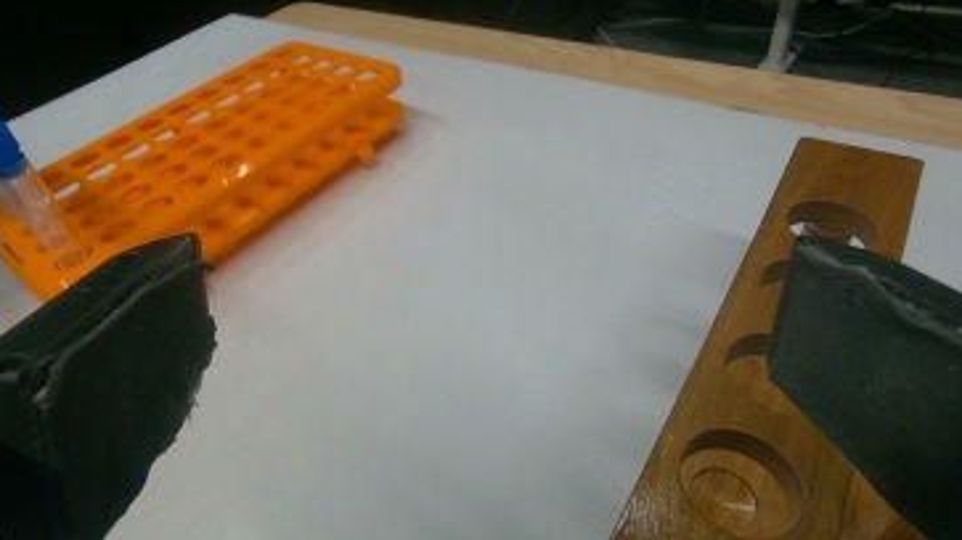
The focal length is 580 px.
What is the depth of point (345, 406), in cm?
24.4
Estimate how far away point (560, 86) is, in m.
0.424
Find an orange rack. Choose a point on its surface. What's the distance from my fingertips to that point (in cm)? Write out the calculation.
Where the fingertips would meet: at (473, 257), depth ≈ 11.2 cm
Orange rack: at (205, 165), depth ≈ 32.1 cm
Ahead = object depth − fingertip depth = 32.1 − 11.2 = 20.9 cm
Right of the fingertips ≈ -13.3 cm
Down from the fingertips ≈ -3.9 cm
Straight-line distance = √(ahead² + right² + down²) = √(20.9² + (-13.3)² + (-3.9)²) = 25.1 cm
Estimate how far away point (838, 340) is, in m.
0.072
